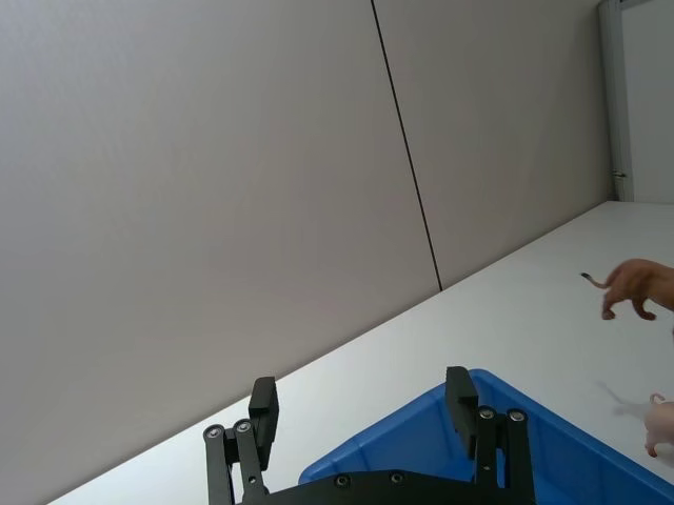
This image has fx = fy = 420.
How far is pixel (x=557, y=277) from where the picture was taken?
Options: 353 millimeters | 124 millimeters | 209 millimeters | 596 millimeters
596 millimeters
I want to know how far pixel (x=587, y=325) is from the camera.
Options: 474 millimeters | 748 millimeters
474 millimeters
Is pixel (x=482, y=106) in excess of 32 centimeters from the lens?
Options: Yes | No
Yes
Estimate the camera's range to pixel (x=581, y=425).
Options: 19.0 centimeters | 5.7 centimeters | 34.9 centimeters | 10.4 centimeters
34.9 centimeters
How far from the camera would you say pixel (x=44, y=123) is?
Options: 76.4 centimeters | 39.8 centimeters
39.8 centimeters
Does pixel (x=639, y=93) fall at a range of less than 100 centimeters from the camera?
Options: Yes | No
Yes
